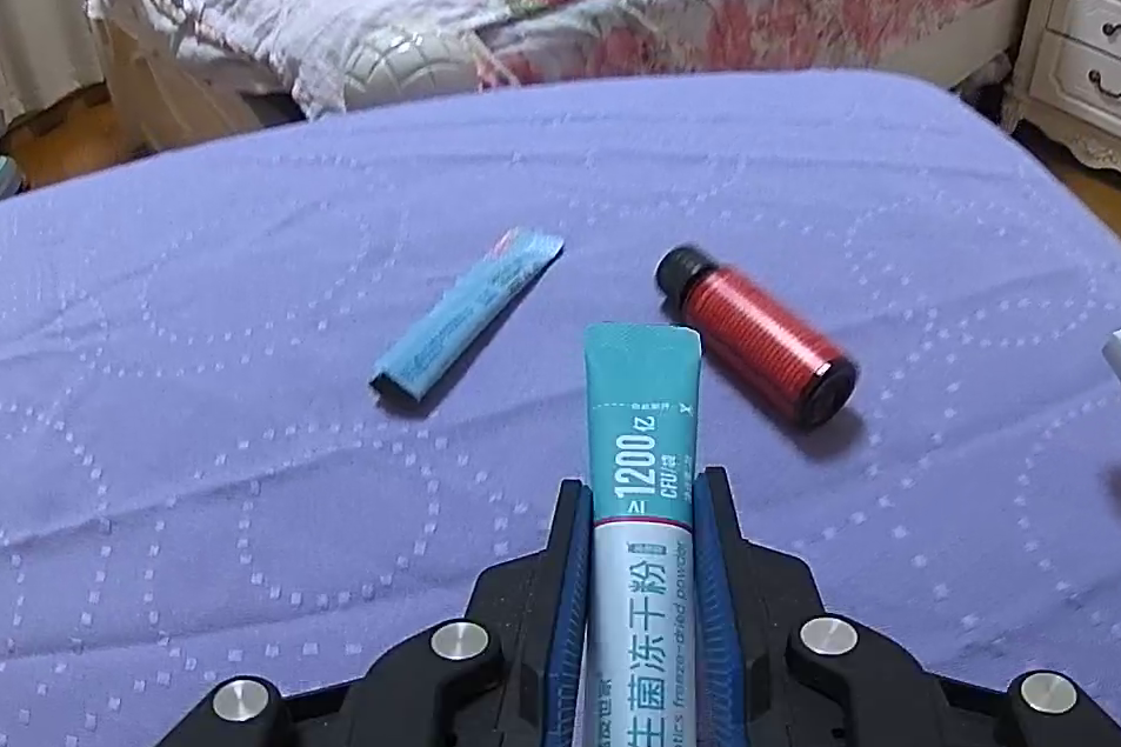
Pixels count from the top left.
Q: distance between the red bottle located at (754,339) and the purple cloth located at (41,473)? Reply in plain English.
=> ~23 cm
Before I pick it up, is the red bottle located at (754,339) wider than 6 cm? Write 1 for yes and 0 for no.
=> 0
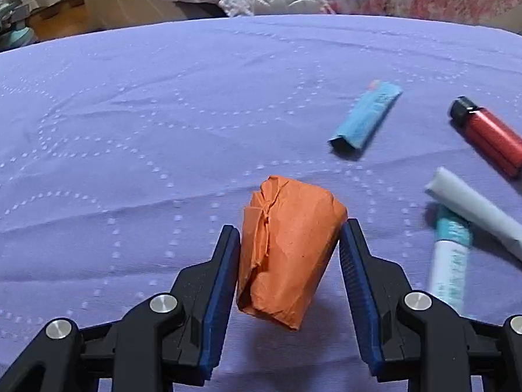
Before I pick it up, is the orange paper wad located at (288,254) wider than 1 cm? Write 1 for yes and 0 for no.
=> 1
